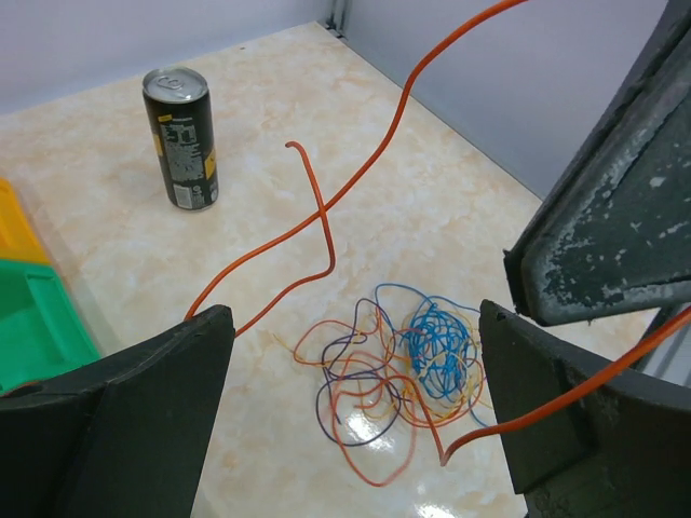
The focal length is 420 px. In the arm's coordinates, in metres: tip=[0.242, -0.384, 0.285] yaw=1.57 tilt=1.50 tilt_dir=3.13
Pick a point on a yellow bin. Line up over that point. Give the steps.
Yellow bin: at (19, 245)
Where the gripper would land: (295, 459)
Gap right in the image: about -0.264 m
Gap up in the image: about 0.154 m
Image right, in the arm's axes = (cos(yaw), sin(yaw)) = (cos(1.57), sin(1.57)) = (0.001, 1.000)
Image up, in the arm's axes = (-sin(yaw), cos(yaw)) = (-1.000, 0.001)
Move = gap right * image right + gap up * image up = -0.264 * (0.001, 1.000) + 0.154 * (-1.000, 0.001) = (-0.154, -0.264) m
Goal = tip + move = (0.242, -0.384) + (-0.154, -0.264) = (0.088, -0.648) m
Distance to move = sqrt((-0.154)^2 + (-0.264)^2) = 0.306 m
Lined up already (within 0.02 m)? 0.306 >= 0.02, so no
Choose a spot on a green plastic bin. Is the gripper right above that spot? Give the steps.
Green plastic bin: at (27, 321)
Where the gripper would land: (295, 459)
Gap right in the image: about -0.253 m
Gap up in the image: about 0.102 m
Image right, in the arm's axes = (cos(yaw), sin(yaw)) = (cos(1.57), sin(1.57)) = (0.001, 1.000)
Image up, in the arm's axes = (-sin(yaw), cos(yaw)) = (-1.000, 0.001)
Move = gap right * image right + gap up * image up = -0.253 * (0.001, 1.000) + 0.102 * (-1.000, 0.001) = (-0.102, -0.253) m
Goal = tip + move = (0.242, -0.384) + (-0.102, -0.253) = (0.140, -0.637) m
Distance to move = sqrt((-0.102)^2 + (-0.253)^2) = 0.273 m
Lined up (within 0.02 m)? 0.273 >= 0.02, so no
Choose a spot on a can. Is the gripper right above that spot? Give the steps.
Can: at (176, 91)
Where the gripper would land: (295, 459)
Gap right in the image: about -0.140 m
Gap up in the image: about 0.263 m
Image right, in the arm's axes = (cos(yaw), sin(yaw)) = (cos(1.57), sin(1.57)) = (0.001, 1.000)
Image up, in the arm's axes = (-sin(yaw), cos(yaw)) = (-1.000, 0.001)
Move = gap right * image right + gap up * image up = -0.140 * (0.001, 1.000) + 0.263 * (-1.000, 0.001) = (-0.263, -0.140) m
Goal = tip + move = (0.242, -0.384) + (-0.263, -0.140) = (-0.021, -0.524) m
Distance to move = sqrt((-0.263)^2 + (-0.140)^2) = 0.298 m
Lined up (within 0.02 m)? 0.298 >= 0.02, so no
